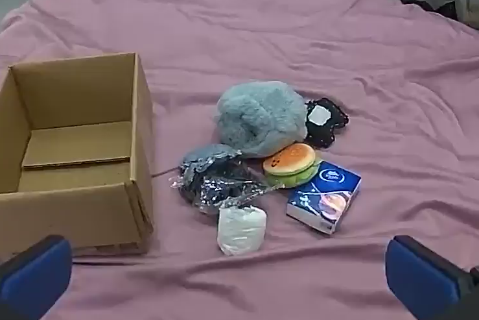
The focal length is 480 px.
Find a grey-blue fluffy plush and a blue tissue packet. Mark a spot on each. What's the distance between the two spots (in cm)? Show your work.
Grey-blue fluffy plush: pixel (259, 119), depth: about 44.8 cm
Blue tissue packet: pixel (324, 197), depth: about 43.7 cm
Gap across the image: about 9.4 cm
Depth gap = 44.8 - 43.7 = 1.1 cm
Total distance = sqrt(gap across the image^2 + depth gap^2) = sqrt(9.4^2 + 1.1^2) = 9.5 cm
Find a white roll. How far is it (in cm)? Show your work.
Location: (240, 230)
Opposite edges: (217, 230), (265, 232)
Span in pixels = sqrt((265 - 217)^2 + (232 - 230)^2) = 48 px
Actual span: about 4.1 cm
Depth = focal length * actual span / span in pixels = 480 * 4.1 / 48 = 41.0 cm
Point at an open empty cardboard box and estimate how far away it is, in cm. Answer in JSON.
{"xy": [68, 155], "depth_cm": 49.7}
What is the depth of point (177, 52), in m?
0.630
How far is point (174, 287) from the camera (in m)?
0.387
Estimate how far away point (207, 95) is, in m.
0.559
